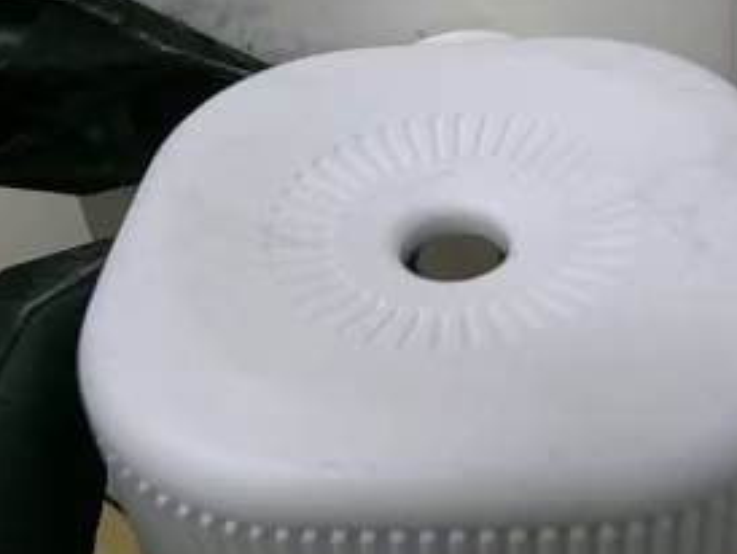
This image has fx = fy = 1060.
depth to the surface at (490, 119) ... 0.09 meters
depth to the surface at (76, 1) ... 0.11 meters
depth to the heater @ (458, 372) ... 0.07 meters
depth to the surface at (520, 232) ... 0.08 meters
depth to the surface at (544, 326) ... 0.08 meters
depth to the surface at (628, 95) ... 0.09 meters
